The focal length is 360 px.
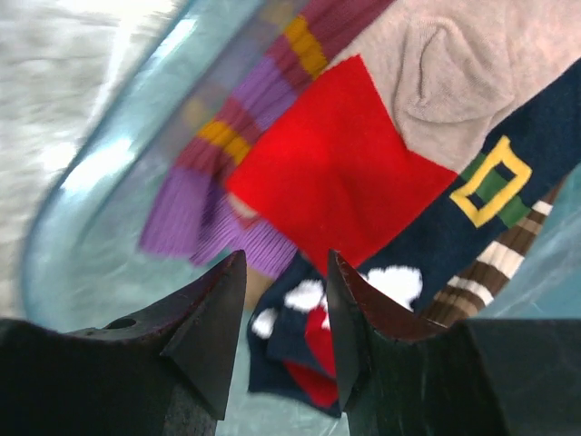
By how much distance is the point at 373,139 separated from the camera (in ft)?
0.500

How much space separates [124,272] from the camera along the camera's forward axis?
0.206 m

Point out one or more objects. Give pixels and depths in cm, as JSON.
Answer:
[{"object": "purple striped sock", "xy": [218, 182], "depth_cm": 17.1}, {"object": "navy sock", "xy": [308, 336], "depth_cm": 20.3}, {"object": "beige sock", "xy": [453, 82], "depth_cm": 13.6}, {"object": "red sock", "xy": [336, 173], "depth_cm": 16.0}]

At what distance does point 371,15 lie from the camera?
0.435 feet

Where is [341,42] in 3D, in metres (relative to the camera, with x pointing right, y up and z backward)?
(0.017, 0.069, -0.140)

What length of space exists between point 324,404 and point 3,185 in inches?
7.91

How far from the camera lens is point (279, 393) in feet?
0.607

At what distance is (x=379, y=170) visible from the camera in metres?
0.157

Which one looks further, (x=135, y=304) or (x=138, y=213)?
(x=135, y=304)

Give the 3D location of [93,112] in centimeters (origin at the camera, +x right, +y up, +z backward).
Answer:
(-9.7, 5.0, -16.9)

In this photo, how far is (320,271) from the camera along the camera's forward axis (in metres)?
0.188

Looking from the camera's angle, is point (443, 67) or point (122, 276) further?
point (122, 276)

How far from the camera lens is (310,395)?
0.190 m

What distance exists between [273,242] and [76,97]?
0.381ft

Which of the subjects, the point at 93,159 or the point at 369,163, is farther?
the point at 93,159

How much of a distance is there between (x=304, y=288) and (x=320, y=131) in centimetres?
8.6

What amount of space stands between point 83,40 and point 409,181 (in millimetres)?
158

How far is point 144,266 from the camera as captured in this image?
206 mm
